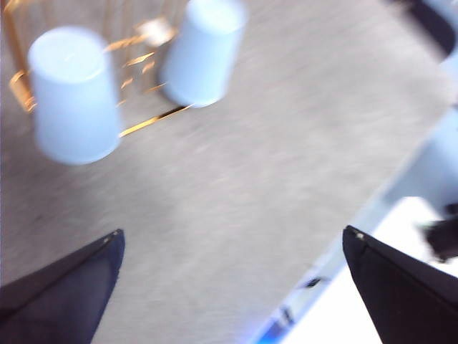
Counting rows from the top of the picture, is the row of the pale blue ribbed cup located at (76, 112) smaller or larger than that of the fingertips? smaller
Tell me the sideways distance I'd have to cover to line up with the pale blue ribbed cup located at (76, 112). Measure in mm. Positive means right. -141
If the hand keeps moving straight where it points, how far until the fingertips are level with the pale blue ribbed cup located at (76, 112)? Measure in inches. 7.0
